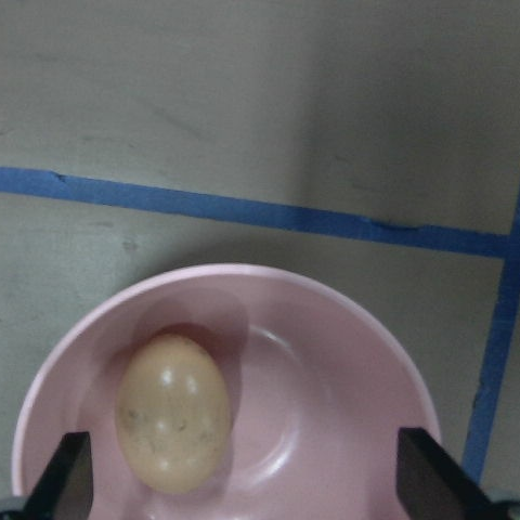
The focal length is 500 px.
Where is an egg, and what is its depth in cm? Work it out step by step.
Position in the image: (172, 400)
Edge pixels: (166, 334), (179, 493)
Size in pixels = sqrt((179 - 166)**2 + (493 - 334)**2) = 160 px
Actual size ~ 5.7 cm
Depth = focal length * actual size / size in pixels = 500 * 5.7 / 160 = 17.8 cm
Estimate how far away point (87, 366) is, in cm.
18.0
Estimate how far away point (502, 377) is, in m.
0.210
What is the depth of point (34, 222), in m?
0.203
